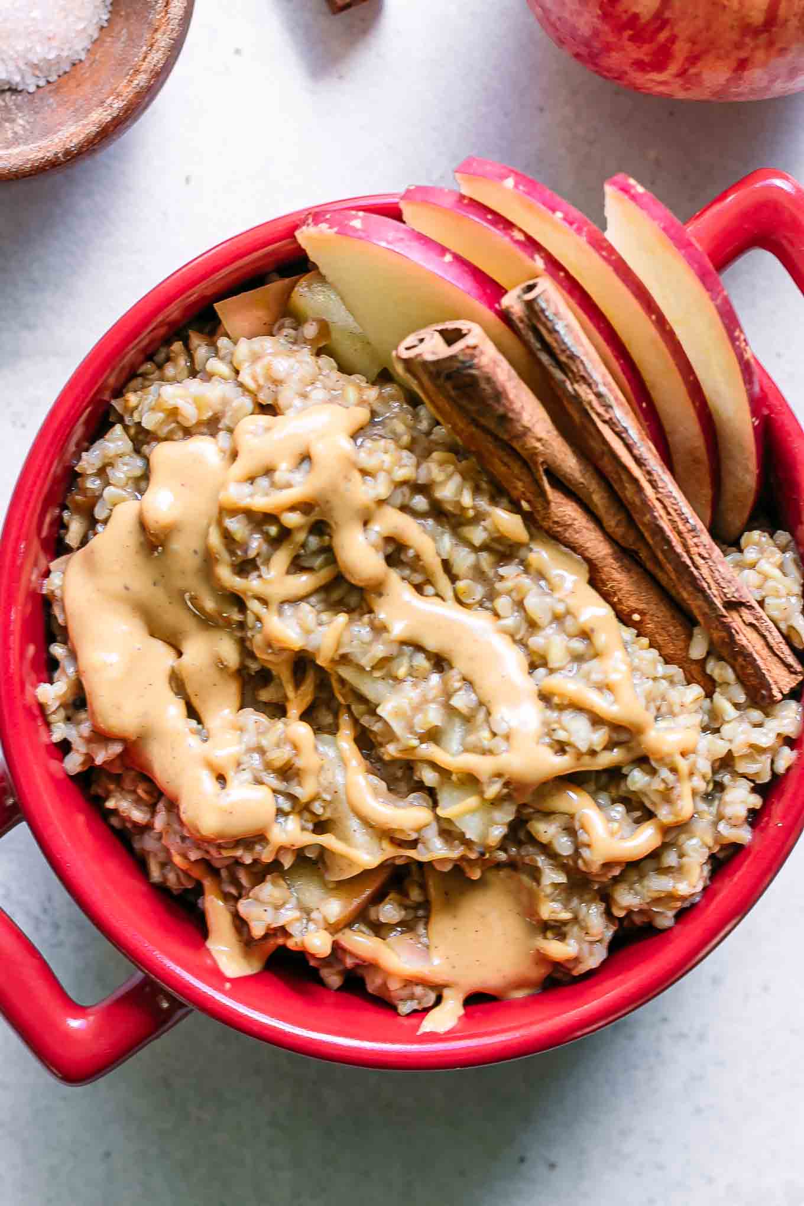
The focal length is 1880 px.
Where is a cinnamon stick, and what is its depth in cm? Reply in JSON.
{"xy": [544, 474], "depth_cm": 28.4}
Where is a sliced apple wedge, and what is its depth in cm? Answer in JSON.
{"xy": [619, 310], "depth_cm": 28.4}
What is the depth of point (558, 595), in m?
0.283
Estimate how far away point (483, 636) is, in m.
0.279
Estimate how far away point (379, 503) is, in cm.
27.9
